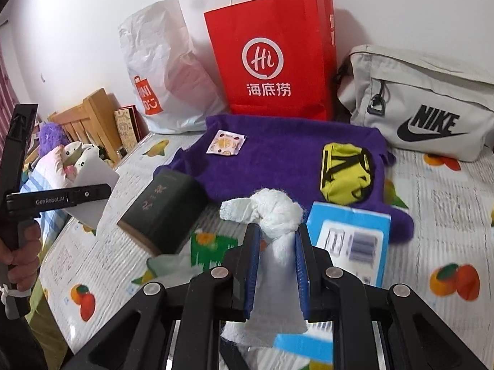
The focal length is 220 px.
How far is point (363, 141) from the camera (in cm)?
36.6
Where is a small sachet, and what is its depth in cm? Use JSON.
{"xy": [226, 143], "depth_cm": 42.9}
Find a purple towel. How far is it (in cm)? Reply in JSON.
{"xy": [290, 159], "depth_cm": 38.5}
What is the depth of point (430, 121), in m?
0.308
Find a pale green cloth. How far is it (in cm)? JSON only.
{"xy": [164, 262], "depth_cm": 23.7}
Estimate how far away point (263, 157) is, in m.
0.401
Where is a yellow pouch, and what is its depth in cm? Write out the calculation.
Position in the image: (346, 174)
Endpoints: (320, 172), (374, 176)
Size in pixels = sqrt((374 - 320)**2 + (176 - 172)**2) = 54 px
True size ~ 7.9 cm
Depth = focal length * true size / size in pixels = 220 * 7.9 / 54 = 32.2 cm
